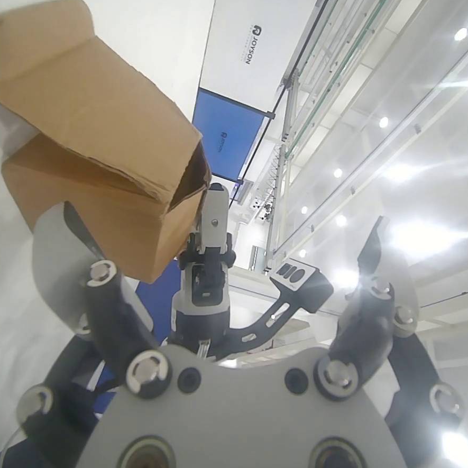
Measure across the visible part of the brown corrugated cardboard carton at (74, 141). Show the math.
Actual span ~ 9.7 cm
Endpoints: (13, 196), (146, 77)
Span in the image = sqrt((146 - 13)**2 + (196 - 77)**2) = 178 px
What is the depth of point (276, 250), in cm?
727.1
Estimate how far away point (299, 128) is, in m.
6.317
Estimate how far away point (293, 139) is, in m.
6.520
